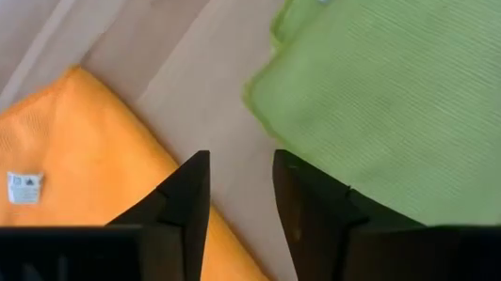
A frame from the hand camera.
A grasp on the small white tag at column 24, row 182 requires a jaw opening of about 21 millimetres.
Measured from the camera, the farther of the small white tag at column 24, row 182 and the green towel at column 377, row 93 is the small white tag.
